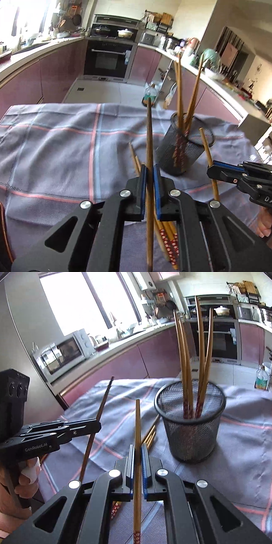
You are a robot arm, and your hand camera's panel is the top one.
(1) From the oven at column 108, row 58, how far is the grey-blue checked cloth at column 54, row 146? (Unit: inches) Just the number.
Solution: 82.1
(2) How far is the grey-blue checked cloth at column 54, row 146 from where the picture was taken? (Unit: inches) Just the number.
Solution: 7.9
(3) What depth would a depth sensor at the camera report for the oven at column 108, row 58? (Unit: inches) Just the number.
Solution: 71.5
(4) What distance is the spot at pixel column 222, row 42 from the camera at? (Unit: inches) Just the number.
Solution: 79.6
(5) Which is closest to the camera between the spot at pixel column 166, row 41 and the spot at pixel column 232, row 126?
Solution: spot at pixel column 232, row 126
(6) Can you tell if the spot at pixel column 64, row 110 is more than 5 inches away from the camera? Return a boolean.
Solution: true
(7) Looking at this photo, what's the depth of the spot at pixel column 96, row 187? (Unit: inches) Just the number.
Solution: 6.9
(8) Is the spot at pixel column 185, row 219 or the spot at pixel column 181, row 35 the nearer one?
Solution: spot at pixel column 185, row 219
